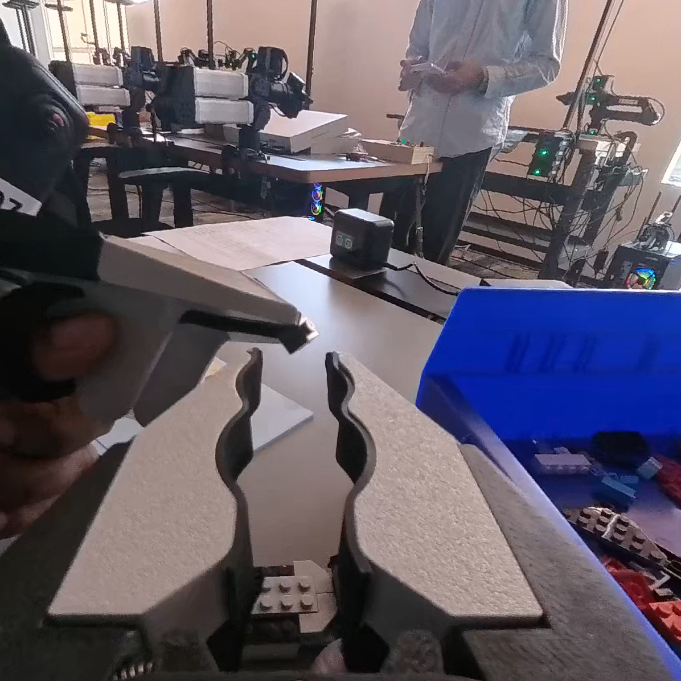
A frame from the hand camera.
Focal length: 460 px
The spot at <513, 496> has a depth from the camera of 3.3 in.
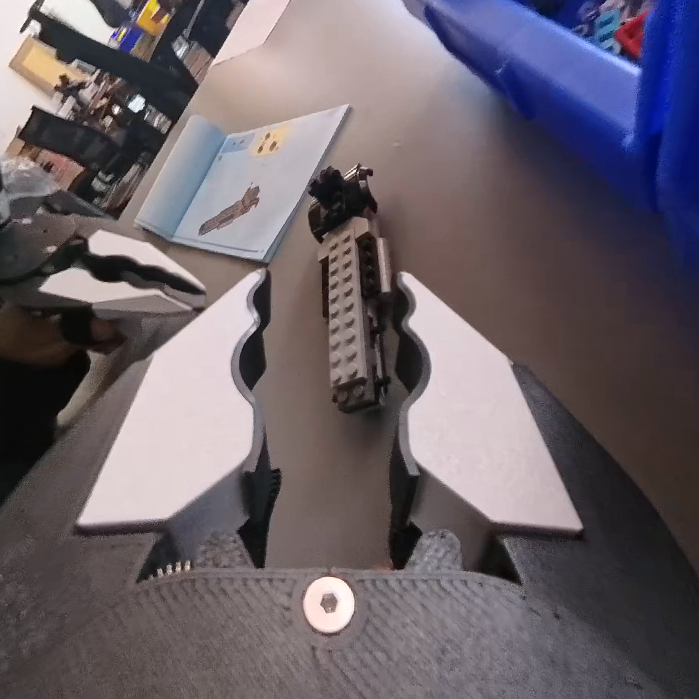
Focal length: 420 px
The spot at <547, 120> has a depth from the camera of 5.2 in.
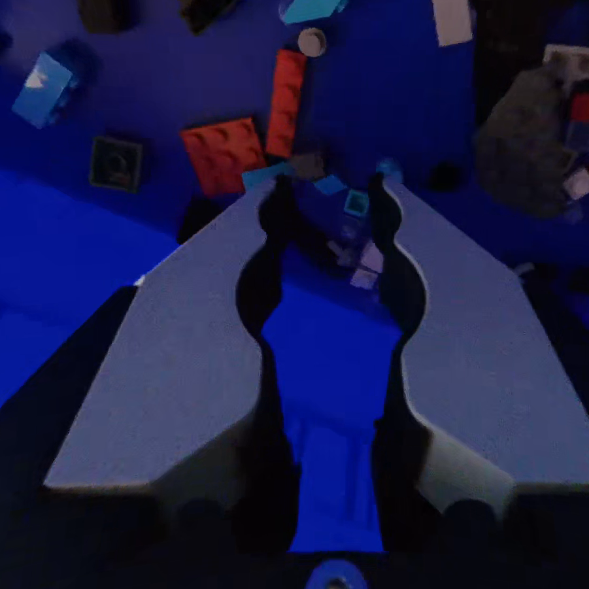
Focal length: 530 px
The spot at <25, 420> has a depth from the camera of 3.0 in.
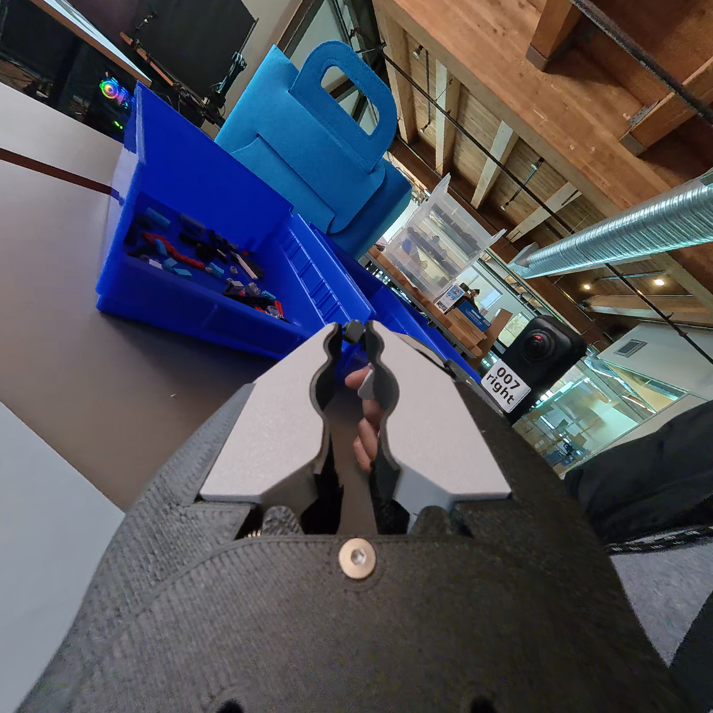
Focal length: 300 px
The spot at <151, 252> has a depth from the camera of 11.3 in.
